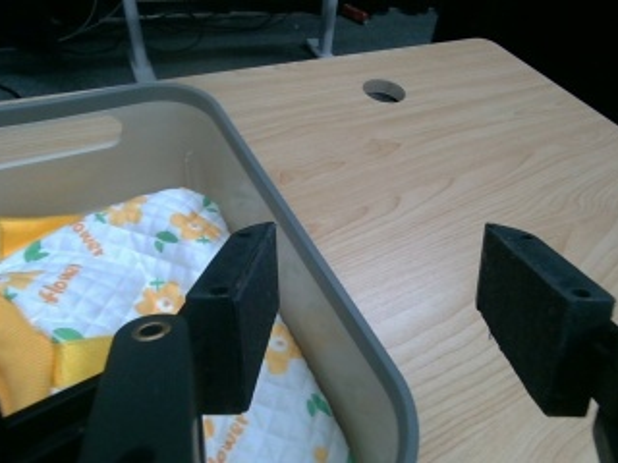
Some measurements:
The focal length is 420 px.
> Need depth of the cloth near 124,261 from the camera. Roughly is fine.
Approx. 244 mm
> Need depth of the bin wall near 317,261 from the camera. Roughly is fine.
Approx. 192 mm
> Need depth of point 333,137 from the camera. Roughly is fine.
Approx. 401 mm
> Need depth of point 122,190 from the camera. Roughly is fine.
Approx. 302 mm
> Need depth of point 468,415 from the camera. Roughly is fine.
Approx. 240 mm
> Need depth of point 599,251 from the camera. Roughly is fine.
Approx. 336 mm
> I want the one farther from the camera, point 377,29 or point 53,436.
Point 377,29
